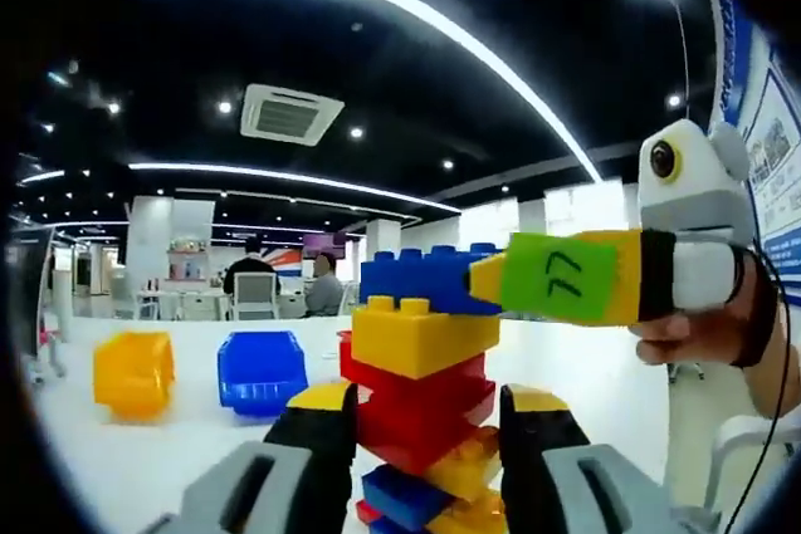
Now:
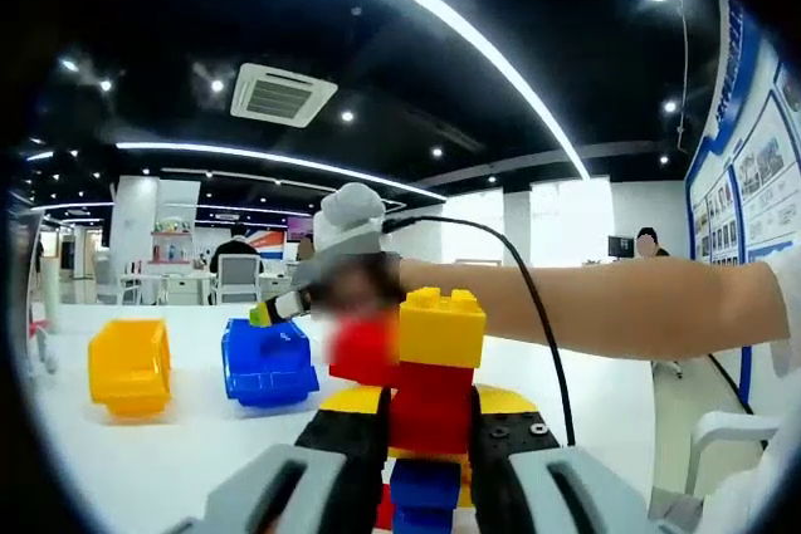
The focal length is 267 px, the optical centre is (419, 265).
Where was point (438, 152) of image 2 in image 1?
[449, 164]
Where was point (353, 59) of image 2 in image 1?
[358, 76]
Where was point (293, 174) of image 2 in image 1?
[307, 191]
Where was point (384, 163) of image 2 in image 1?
[396, 178]
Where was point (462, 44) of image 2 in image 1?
[463, 54]
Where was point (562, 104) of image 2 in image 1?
[568, 108]
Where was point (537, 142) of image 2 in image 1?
[547, 148]
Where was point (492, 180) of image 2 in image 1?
[505, 189]
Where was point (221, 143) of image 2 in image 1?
[233, 163]
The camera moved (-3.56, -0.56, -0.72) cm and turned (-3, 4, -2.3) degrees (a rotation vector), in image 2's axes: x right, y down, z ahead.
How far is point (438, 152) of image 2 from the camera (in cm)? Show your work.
Same point in image 1: (449, 164)
Lens distortion: small
Corrected for the turn = (449, 164) rotated by (3, -4, 2.3) degrees = (435, 149)
Parallax in x = 435 - 438 = -3 px, too small to triangulate
Depth ≈ 407.6 cm
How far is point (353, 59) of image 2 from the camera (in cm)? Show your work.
Same point in image 1: (358, 76)
Lens distortion: too large to triangulate
Depth ≈ 185.4 cm
